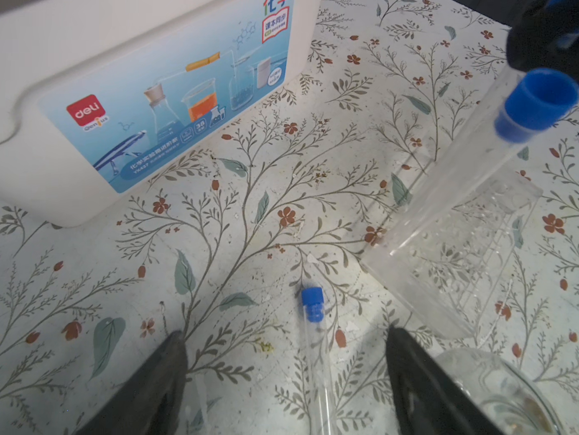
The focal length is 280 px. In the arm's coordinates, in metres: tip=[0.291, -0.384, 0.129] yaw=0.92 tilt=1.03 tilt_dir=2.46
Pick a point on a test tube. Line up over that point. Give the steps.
Test tube: at (321, 404)
Spot straight below the gripper: (276, 360)
Gap right in the image ≈ 0.029 m
Gap up in the image ≈ -0.023 m
Image right, in the arm's axes = (cos(yaw), sin(yaw)) = (cos(0.92), sin(0.92)) = (0.606, 0.796)
Image up, in the arm's axes = (-sin(yaw), cos(yaw)) = (-0.796, 0.606)
Move = gap right · image right + gap up · image up = 0.029 · (0.606, 0.796) + (-0.023) · (-0.796, 0.606) = (0.036, 0.009) m
Target = tip + move = (0.291, -0.384) + (0.036, 0.009) = (0.327, -0.375) m
Length of the move = √(0.036² + 0.009²) = 0.037 m
Lined up to begin with (within 0.02 m)? 0.037 ≥ 0.02, so no
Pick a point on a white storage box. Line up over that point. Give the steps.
White storage box: at (75, 52)
Spot straight below the gripper: (276, 360)
Gap right in the image ≈ -0.098 m
Gap up in the image ≈ 0.112 m
Image right, in the arm's axes = (cos(yaw), sin(yaw)) = (cos(0.92), sin(0.92)) = (0.606, 0.796)
Image up, in the arm's axes = (-sin(yaw), cos(yaw)) = (-0.796, 0.606)
Move = gap right · image right + gap up · image up = -0.098 · (0.606, 0.796) + 0.112 · (-0.796, 0.606) = (-0.149, -0.010) m
Target = tip + move = (0.291, -0.384) + (-0.149, -0.010) = (0.142, -0.394) m
Length of the move = √((-0.149)² + (-0.010)²) = 0.149 m
Lined up to begin with (within 0.02 m)? 0.149 ≥ 0.02, so no
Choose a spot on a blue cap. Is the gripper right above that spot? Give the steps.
Blue cap: at (544, 95)
Spot straight below the gripper: (276, 360)
Gap right in the image ≈ 0.080 m
Gap up in the image ≈ 0.061 m
Image right, in the arm's axes = (cos(yaw), sin(yaw)) = (cos(0.92), sin(0.92)) = (0.606, 0.796)
Image up, in the arm's axes = (-sin(yaw), cos(yaw)) = (-0.796, 0.606)
Move = gap right · image right + gap up · image up = 0.080 · (0.606, 0.796) + 0.061 · (-0.796, 0.606) = (0.000, 0.101) m
Target = tip + move = (0.291, -0.384) + (0.000, 0.101) = (0.291, -0.283) m
Length of the move = √(0.000² + 0.101²) = 0.101 m
Lined up (within 0.02 m)? 0.101 ≥ 0.02, so no
